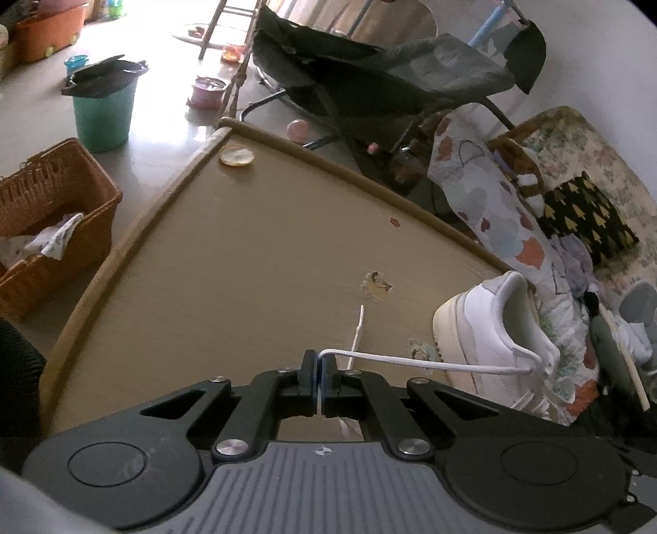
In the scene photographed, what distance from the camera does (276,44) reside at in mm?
535

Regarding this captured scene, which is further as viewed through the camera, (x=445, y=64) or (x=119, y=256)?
(x=445, y=64)

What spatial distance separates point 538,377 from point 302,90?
0.834 m

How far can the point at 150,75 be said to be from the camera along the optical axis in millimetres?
1082

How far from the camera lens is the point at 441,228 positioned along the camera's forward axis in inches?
13.99

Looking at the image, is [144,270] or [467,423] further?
[144,270]

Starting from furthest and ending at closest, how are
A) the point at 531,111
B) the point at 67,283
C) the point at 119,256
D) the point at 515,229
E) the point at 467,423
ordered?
the point at 531,111
the point at 515,229
the point at 67,283
the point at 119,256
the point at 467,423

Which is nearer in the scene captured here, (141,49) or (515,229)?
(515,229)

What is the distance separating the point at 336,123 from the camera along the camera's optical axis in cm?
75.0

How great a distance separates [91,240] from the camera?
49.3 centimetres

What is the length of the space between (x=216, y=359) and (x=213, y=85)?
1.300m

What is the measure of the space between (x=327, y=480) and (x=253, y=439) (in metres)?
0.021

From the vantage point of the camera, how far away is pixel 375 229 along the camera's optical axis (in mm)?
300

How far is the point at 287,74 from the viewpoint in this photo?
63.4 centimetres

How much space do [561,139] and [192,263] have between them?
1585 millimetres

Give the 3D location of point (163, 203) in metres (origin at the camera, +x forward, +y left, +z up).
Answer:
(0.203, 0.120, 0.061)

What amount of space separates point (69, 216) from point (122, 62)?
50.3cm

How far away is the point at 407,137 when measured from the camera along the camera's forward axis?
3.977ft

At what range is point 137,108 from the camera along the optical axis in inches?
36.39

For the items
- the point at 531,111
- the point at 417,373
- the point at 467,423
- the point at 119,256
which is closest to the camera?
the point at 467,423

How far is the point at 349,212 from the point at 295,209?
0.060m

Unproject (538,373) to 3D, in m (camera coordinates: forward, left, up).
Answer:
(0.158, -0.138, -0.057)

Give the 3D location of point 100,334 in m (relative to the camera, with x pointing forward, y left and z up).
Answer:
(0.143, 0.129, -0.028)
